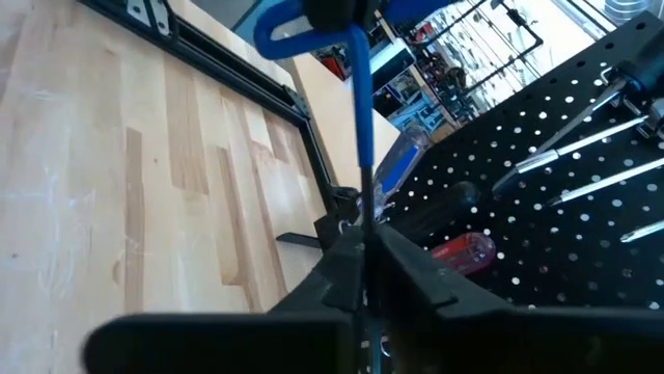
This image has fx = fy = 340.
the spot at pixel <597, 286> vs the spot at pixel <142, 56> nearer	The spot at pixel <597, 286>.
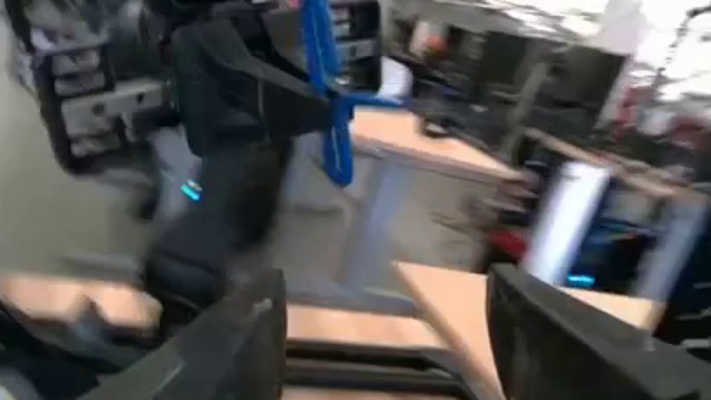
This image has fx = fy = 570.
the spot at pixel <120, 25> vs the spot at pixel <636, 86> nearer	The spot at pixel <120, 25>.
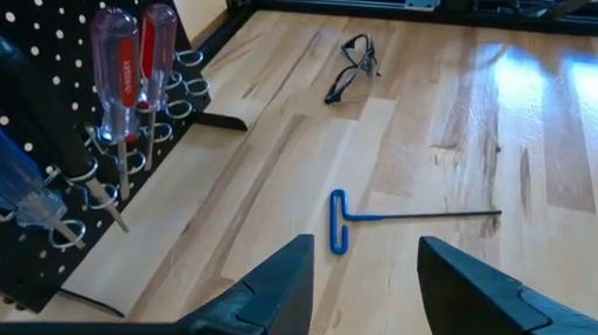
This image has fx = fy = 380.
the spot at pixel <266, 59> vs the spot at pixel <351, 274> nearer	The spot at pixel <351, 274>.
